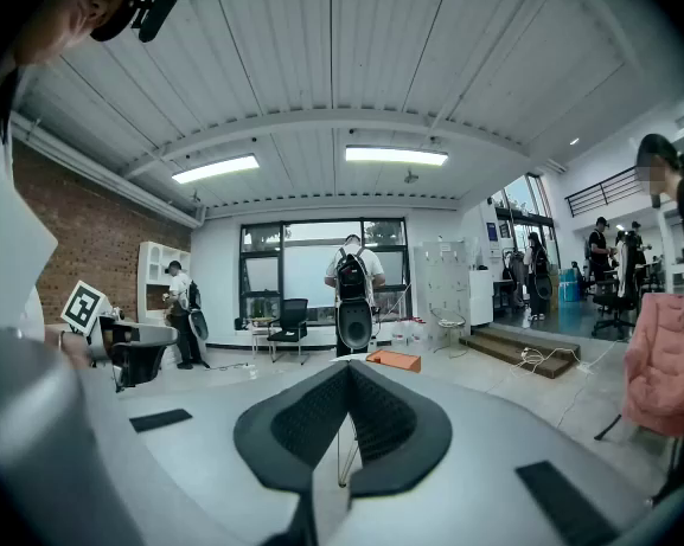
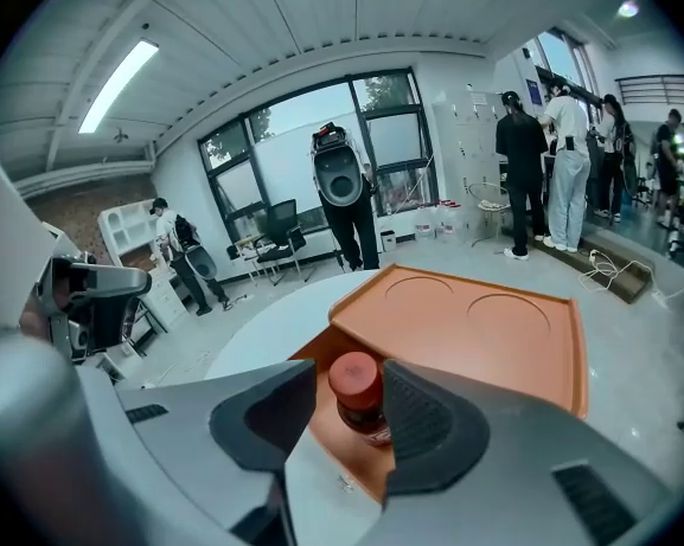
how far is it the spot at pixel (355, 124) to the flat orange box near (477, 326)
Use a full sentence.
As the crow flies, the spot at pixel (355, 124) to the flat orange box near (477, 326) is 3.03 metres.

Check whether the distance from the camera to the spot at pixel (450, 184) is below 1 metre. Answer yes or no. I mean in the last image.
No

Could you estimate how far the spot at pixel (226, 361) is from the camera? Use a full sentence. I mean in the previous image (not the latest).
The spot at pixel (226, 361) appears at a camera distance of 2.54 metres.

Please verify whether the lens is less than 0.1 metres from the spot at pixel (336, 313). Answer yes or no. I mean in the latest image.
No

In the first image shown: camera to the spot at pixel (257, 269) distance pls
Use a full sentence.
The distance between the lens and the spot at pixel (257, 269) is 3.73 metres.

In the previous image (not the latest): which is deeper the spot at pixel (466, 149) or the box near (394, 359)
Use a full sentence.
Between the box near (394, 359) and the spot at pixel (466, 149), the one that lies farther from the camera is the spot at pixel (466, 149).

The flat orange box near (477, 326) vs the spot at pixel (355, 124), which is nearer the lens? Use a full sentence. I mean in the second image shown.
Between the flat orange box near (477, 326) and the spot at pixel (355, 124), the one more in the foreground is the flat orange box near (477, 326).

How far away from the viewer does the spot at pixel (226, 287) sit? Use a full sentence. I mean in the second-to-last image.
From the lens, the spot at pixel (226, 287) is about 3.36 metres away.

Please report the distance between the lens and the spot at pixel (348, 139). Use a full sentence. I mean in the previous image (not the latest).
The spot at pixel (348, 139) appears at a camera distance of 1.98 metres.

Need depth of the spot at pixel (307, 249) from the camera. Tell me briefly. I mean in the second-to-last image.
The depth of the spot at pixel (307, 249) is 3.79 metres.

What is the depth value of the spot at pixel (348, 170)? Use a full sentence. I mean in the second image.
From the lens, the spot at pixel (348, 170) is about 1.20 metres away.

